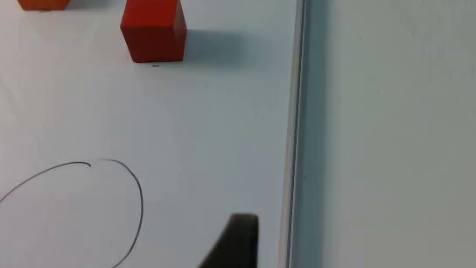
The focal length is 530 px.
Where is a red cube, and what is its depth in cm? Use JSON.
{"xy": [155, 26], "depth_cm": 50.4}
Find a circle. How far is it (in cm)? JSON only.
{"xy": [66, 231], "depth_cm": 42.8}
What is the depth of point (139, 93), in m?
0.52
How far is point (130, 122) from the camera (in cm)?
49.6
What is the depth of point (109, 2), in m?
0.61
